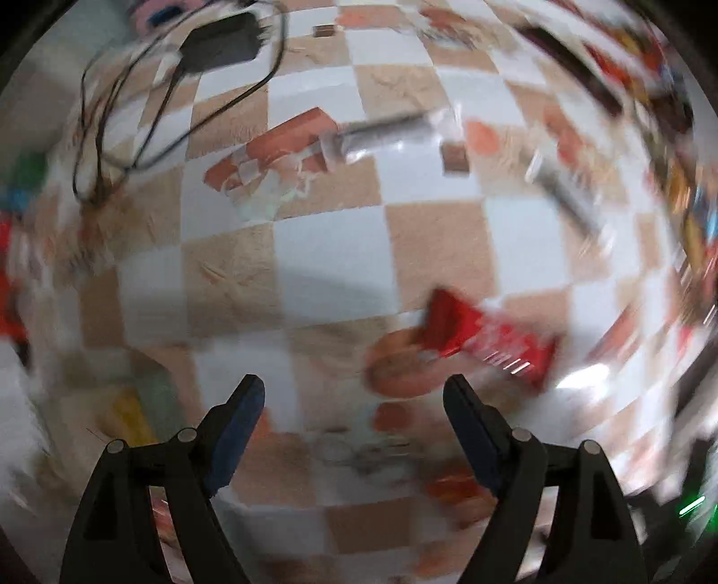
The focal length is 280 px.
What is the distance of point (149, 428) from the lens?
0.506 ft

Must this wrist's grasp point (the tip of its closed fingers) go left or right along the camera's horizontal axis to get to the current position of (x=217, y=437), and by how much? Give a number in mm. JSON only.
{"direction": "left", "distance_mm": 41}

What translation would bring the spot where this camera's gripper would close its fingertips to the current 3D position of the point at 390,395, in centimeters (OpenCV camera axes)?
(2.3, 2.0, 3.4)

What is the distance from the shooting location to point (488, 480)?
2.55 inches

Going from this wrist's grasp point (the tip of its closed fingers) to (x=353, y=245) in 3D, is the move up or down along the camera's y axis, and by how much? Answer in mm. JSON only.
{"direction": "up", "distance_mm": 72}

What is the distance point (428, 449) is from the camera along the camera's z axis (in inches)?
6.47

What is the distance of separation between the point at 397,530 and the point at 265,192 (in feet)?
0.875

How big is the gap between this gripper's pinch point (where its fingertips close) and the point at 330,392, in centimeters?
4.1

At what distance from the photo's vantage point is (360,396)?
0.540 feet

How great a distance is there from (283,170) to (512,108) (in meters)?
0.207

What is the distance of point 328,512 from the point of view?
16.2 centimetres

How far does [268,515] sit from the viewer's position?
0.528 feet

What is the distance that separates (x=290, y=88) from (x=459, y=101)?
0.446ft

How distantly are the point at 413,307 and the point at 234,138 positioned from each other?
0.577 ft

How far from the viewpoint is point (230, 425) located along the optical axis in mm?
78

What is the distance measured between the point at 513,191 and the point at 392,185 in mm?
93

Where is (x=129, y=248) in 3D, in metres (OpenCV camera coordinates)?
(-0.175, -0.046, 0.161)

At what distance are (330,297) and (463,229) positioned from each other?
0.317 feet

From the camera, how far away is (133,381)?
15.7 centimetres

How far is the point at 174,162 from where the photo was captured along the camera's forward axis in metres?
0.162

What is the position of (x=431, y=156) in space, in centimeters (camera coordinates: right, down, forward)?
(5.3, -10.4, 16.6)

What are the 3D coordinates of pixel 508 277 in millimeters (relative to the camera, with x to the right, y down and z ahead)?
(105, -20, 168)
